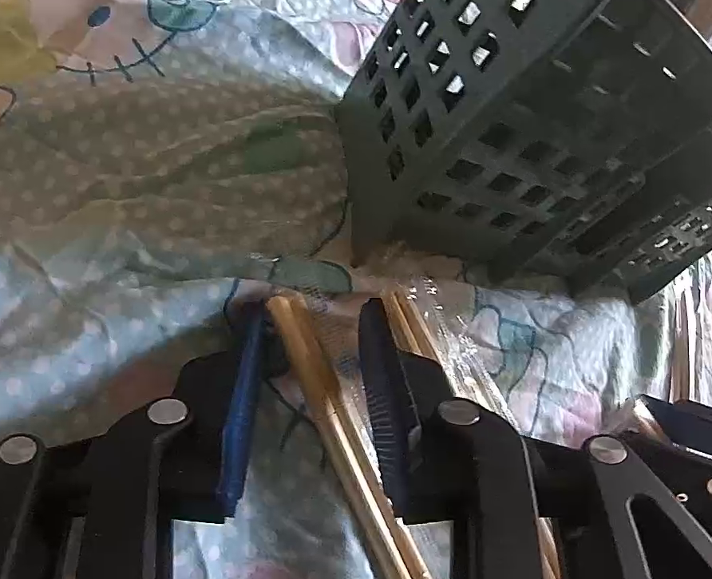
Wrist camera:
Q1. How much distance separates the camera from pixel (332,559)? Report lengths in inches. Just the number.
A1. 4.0

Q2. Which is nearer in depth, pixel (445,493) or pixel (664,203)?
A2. pixel (445,493)

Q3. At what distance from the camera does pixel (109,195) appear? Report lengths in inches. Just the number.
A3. 4.2

